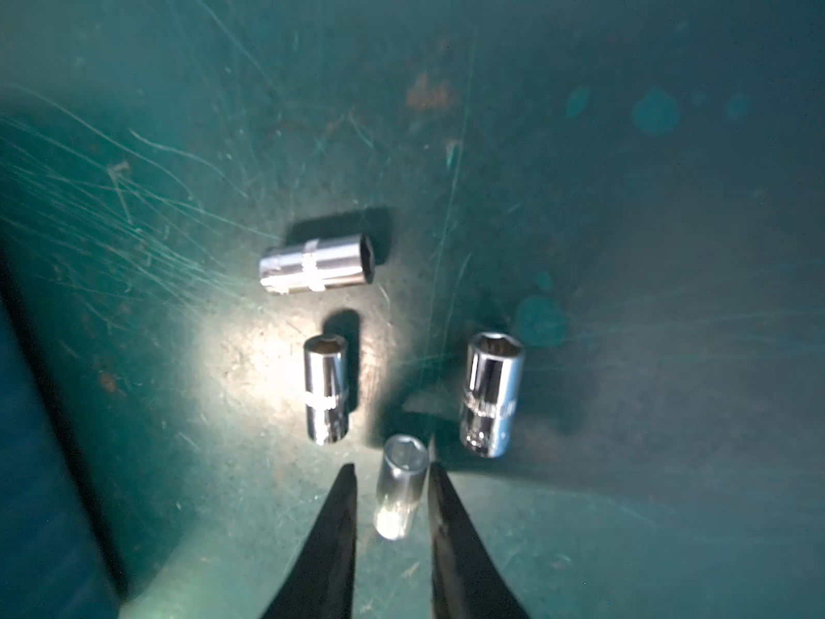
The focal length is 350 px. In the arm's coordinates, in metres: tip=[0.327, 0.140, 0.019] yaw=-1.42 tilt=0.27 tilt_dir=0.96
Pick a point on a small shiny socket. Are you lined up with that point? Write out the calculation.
Small shiny socket: at (406, 454)
Where the gripper would land: (384, 497)
Offset right in the image ≈ 0.005 m
Offset up in the image ≈ 0.011 m
Image right, in the arm's axes = (cos(yaw), sin(yaw)) = (cos(-1.42), sin(-1.42)) = (0.150, -0.989)
Image up, in the arm's axes = (-sin(yaw), cos(yaw)) = (0.989, 0.150)
Move = offset right × image right + offset up × image up = 0.005 × (0.150, -0.989) + 0.011 × (0.989, 0.150) = (0.012, -0.003) m
Target = tip + move = (0.327, 0.140) + (0.012, -0.003) = (0.339, 0.137) m
Distance to move = √(0.012² + (-0.003)²) = 0.012 m
Lined up (within 0.02 m)? 0.012 < 0.02, so yes
